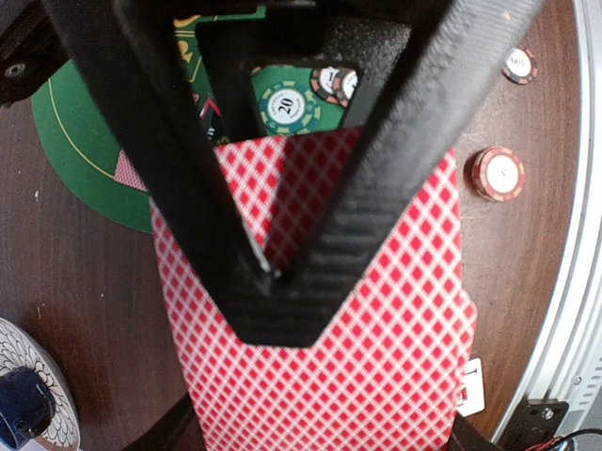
Prompt: Find the distance between the point at (x=477, y=355) and the camera. Report lengths in cm. Reply in plain English.
Response: The camera sees the point at (x=477, y=355) at a depth of 23.4 cm.

Prompt: Estimate the camera's range to the deck at (x=376, y=357). Report lengths in cm. Reply in plain English.
Response: The z-distance from the camera to the deck at (x=376, y=357) is 5.5 cm.

Prompt: Tell me the distance between the deck at (x=376, y=357) and the point at (x=78, y=113). Report lengths in cm. Reply in plain English.
Response: The segment joining the deck at (x=376, y=357) and the point at (x=78, y=113) has a length of 33.4 cm.

Prompt: How far back from the lens is the point at (x=261, y=79) in cm? Reply in plain English.
Response: The distance from the camera to the point at (x=261, y=79) is 21.9 cm.

Prompt: Compare the depth of the point at (x=467, y=270) and the point at (x=138, y=336). Which is farther? Reply in plain English.
Response: Comparing the point at (x=138, y=336) and the point at (x=467, y=270), the more distant object is the point at (x=138, y=336).

Prompt: Depth of the point at (x=140, y=321) from the viewer in cm? Reply in plain English.
Response: The depth of the point at (x=140, y=321) is 25.9 cm.

Prompt: How far does the point at (x=78, y=113) lie from the point of view of this shot in cm? Reply in plain English.
Response: In this image, the depth of the point at (x=78, y=113) is roughly 23.8 cm.

Prompt: Compute the depth of the point at (x=187, y=433) in camera coordinates. Report lengths in cm. Reply in plain English.
Response: The range from the camera to the point at (x=187, y=433) is 6.2 cm.

